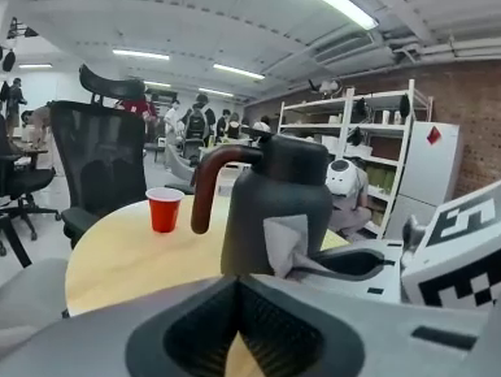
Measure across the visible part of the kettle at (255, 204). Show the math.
Real size: about 15.8 cm
Edges: (194, 207), (332, 202)
Size in the image = sqrt((332 - 194)^2 + (207 - 202)^2) = 138 px
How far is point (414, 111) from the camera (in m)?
2.03
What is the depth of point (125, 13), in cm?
252.2
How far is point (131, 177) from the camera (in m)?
0.98
